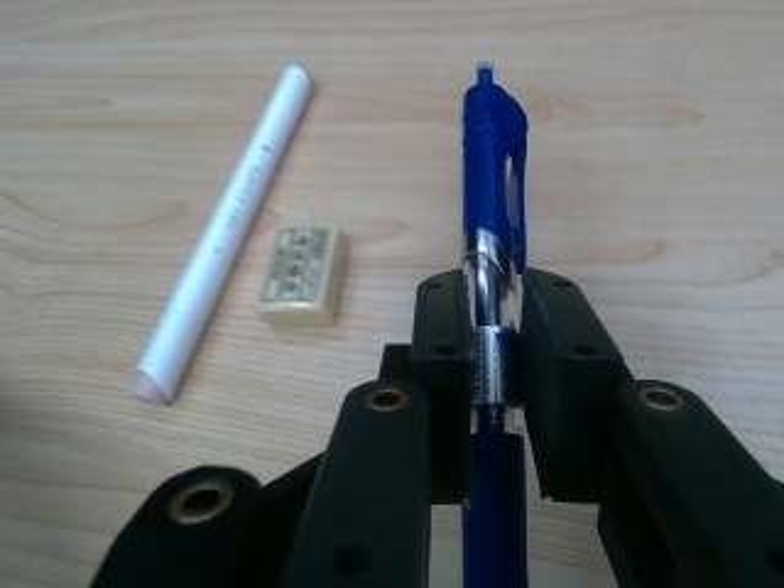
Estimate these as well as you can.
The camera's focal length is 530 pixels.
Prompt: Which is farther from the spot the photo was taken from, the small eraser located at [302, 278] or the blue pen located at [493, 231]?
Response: the small eraser

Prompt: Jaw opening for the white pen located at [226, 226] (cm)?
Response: 1.3 cm

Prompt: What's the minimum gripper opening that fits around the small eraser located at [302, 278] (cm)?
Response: 2.4 cm

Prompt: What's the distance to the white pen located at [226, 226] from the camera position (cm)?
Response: 18.5 cm

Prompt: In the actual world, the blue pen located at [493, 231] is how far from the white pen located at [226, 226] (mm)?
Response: 110 mm

